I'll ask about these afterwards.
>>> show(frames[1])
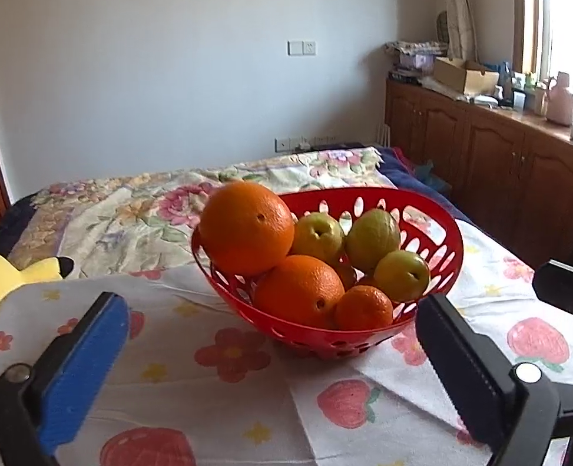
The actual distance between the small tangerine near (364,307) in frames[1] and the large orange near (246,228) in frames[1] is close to 0.108 m.
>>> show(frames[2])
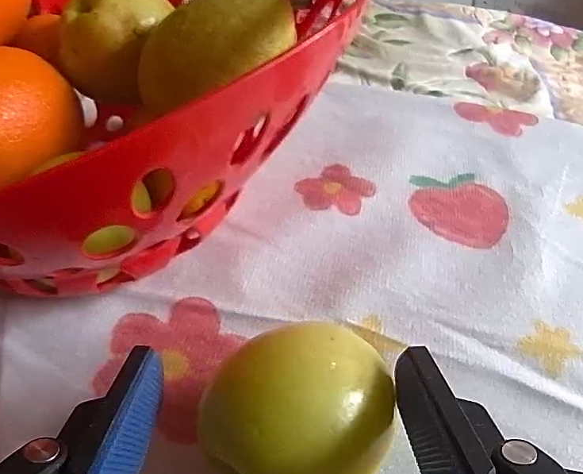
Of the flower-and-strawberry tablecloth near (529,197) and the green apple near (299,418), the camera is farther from the flower-and-strawberry tablecloth.
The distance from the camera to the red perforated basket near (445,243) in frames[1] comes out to 0.326 m.
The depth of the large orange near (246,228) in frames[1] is 0.273 m.
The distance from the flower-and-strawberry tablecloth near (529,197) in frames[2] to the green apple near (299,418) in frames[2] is 0.176 m.
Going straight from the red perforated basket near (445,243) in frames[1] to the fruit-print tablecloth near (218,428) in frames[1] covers 0.260 m.
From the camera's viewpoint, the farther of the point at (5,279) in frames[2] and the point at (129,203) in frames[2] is the point at (5,279) in frames[2].
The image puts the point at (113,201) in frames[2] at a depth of 0.101 m.
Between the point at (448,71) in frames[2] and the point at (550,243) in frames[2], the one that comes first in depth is the point at (550,243) in frames[2].
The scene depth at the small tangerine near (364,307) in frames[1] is 0.266 m.
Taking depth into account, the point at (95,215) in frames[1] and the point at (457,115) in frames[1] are 1.670 m apart.
